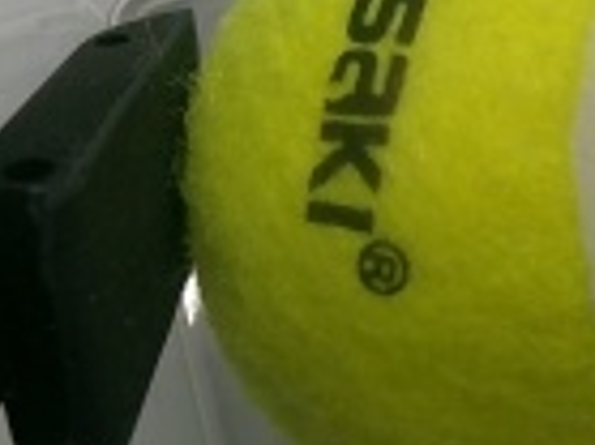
How far away from the viewer does the bright yellow tennis ball @ column 528, row 194 sit? (in meters) 0.074 metres
Depth of the point at column 181, row 331 from the viewer? (in meters) 0.149 metres
Which has the lower depth value, the point at column 70, row 10 or the point at column 541, row 288? the point at column 541, row 288
So how far away from us is the point at column 413, row 49 in this picture? (in meters) 0.079 metres
Range to the point at column 220, row 190? (in meters) 0.091 metres
Say the depth of the point at column 53, row 173. (in meters) 0.081 metres
